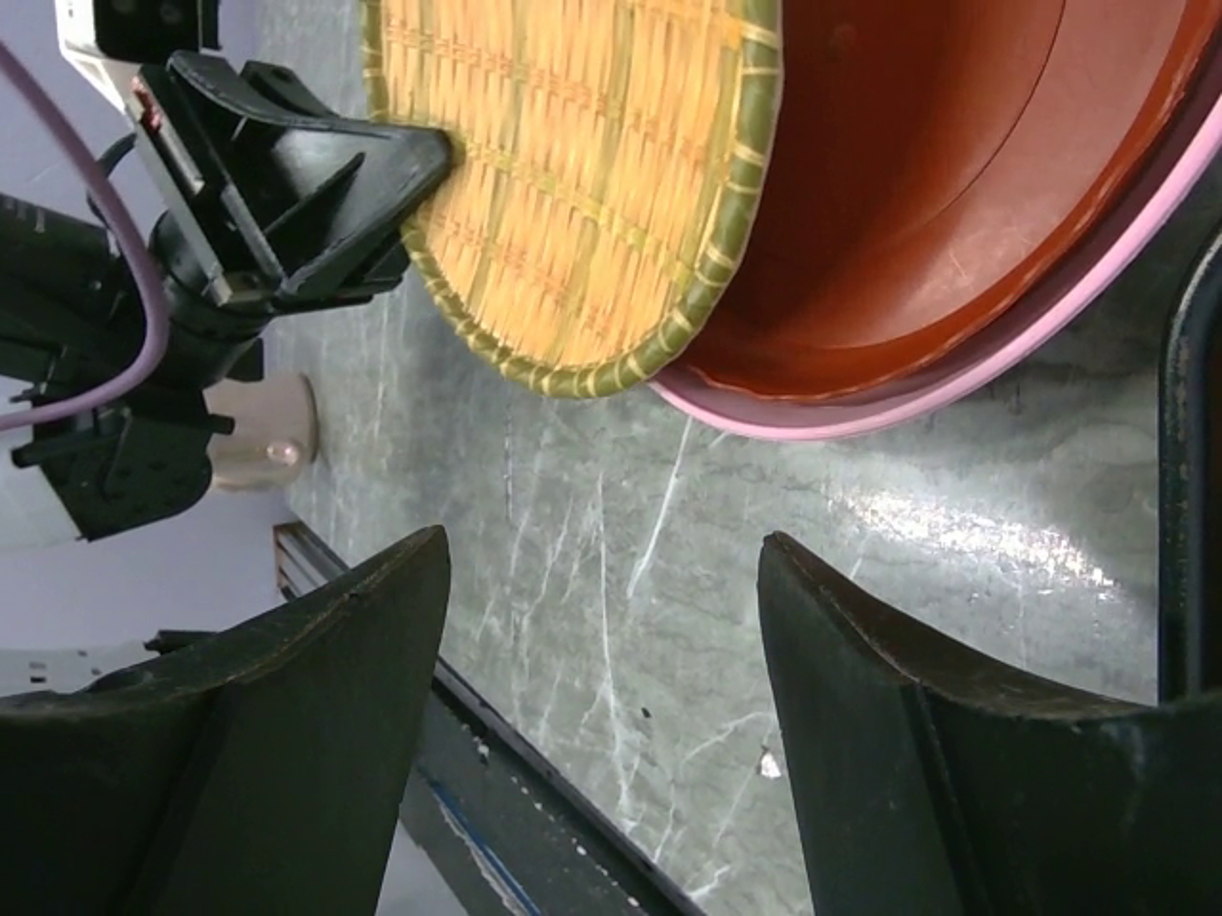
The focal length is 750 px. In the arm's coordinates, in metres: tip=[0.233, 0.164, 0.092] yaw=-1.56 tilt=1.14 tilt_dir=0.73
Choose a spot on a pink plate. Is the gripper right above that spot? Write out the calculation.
Pink plate: at (860, 422)
Going straight down, the gripper lands at: (866, 502)
Error right in the picture ≈ 0.021 m
Error up in the picture ≈ 0.024 m
Picture right, in the arm's axes = (cos(yaw), sin(yaw)) = (cos(-1.56), sin(-1.56)) = (0.011, -1.000)
Picture up, in the arm's axes = (-sin(yaw), cos(yaw)) = (1.000, 0.011)
Move = error right * picture right + error up * picture up = 0.021 * (0.011, -1.000) + 0.024 * (1.000, 0.011) = (0.024, -0.021) m
Target = tip + move = (0.233, 0.164) + (0.024, -0.021) = (0.257, 0.143) m
Length of the move = sqrt(0.024^2 + (-0.021)^2) = 0.032 m
Lined up (within 0.02 m)? 0.032 >= 0.02, so no
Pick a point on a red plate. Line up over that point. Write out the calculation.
Red plate: at (917, 191)
Going straight down, the gripper lands at: (866, 502)
Error right in the picture ≈ 0.016 m
Error up in the picture ≈ 0.075 m
Picture right, in the arm's axes = (cos(yaw), sin(yaw)) = (cos(-1.56), sin(-1.56)) = (0.011, -1.000)
Picture up, in the arm's axes = (-sin(yaw), cos(yaw)) = (1.000, 0.011)
Move = error right * picture right + error up * picture up = 0.016 * (0.011, -1.000) + 0.075 * (1.000, 0.011) = (0.075, -0.015) m
Target = tip + move = (0.233, 0.164) + (0.075, -0.015) = (0.308, 0.149) m
Length of the move = sqrt(0.075^2 + (-0.015)^2) = 0.076 m
Lined up already (within 0.02 m)? 0.076 >= 0.02, so no
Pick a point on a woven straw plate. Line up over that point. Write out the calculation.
Woven straw plate: at (575, 172)
Going straight down, the gripper lands at: (866, 502)
Error right in the picture ≈ -0.067 m
Error up in the picture ≈ 0.091 m
Picture right, in the arm's axes = (cos(yaw), sin(yaw)) = (cos(-1.56), sin(-1.56)) = (0.011, -1.000)
Picture up, in the arm's axes = (-sin(yaw), cos(yaw)) = (1.000, 0.011)
Move = error right * picture right + error up * picture up = -0.067 * (0.011, -1.000) + 0.091 * (1.000, 0.011) = (0.090, 0.068) m
Target = tip + move = (0.233, 0.164) + (0.090, 0.068) = (0.323, 0.232) m
Length of the move = sqrt(0.090^2 + 0.068^2) = 0.113 m
Lined up already (within 0.02 m)? 0.113 >= 0.02, so no
